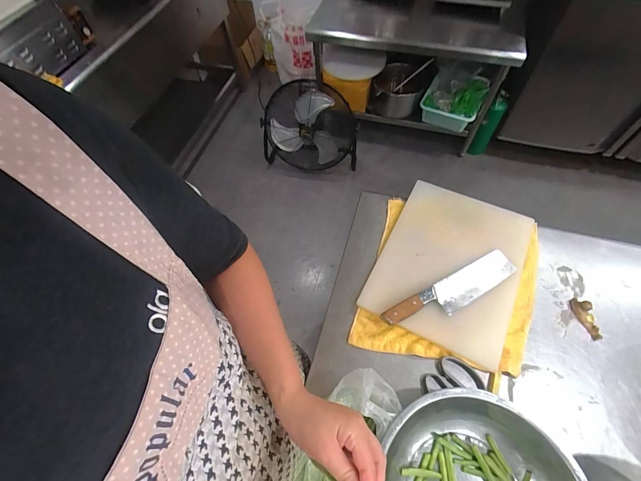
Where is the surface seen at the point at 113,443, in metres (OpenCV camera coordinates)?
(-0.121, 0.119, 0.181)

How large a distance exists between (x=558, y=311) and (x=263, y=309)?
59.7cm

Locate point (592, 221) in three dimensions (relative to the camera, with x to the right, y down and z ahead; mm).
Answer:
(1592, -115, 1799)

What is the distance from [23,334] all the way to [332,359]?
518mm

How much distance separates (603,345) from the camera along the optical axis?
58.1 cm

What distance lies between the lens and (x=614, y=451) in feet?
1.636

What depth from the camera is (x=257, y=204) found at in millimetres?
1803

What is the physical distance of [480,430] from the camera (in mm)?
510

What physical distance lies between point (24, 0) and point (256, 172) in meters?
1.141

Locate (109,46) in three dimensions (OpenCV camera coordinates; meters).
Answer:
(-1.039, -0.956, 1.516)

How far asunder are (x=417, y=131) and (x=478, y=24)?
58.1 centimetres

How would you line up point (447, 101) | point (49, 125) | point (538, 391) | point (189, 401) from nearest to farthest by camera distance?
point (49, 125) → point (189, 401) → point (538, 391) → point (447, 101)

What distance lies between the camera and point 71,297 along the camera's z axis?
173 millimetres

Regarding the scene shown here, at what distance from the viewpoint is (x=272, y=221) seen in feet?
5.754

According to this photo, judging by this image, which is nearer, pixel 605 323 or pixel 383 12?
pixel 605 323

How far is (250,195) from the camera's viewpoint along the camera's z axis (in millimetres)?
1842

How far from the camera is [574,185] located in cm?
174.1

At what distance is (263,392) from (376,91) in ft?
5.475

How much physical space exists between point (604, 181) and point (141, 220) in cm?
224.8

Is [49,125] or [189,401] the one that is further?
[189,401]

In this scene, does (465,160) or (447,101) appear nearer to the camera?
(447,101)

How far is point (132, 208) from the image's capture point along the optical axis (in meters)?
0.210

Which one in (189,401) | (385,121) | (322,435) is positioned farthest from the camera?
(385,121)
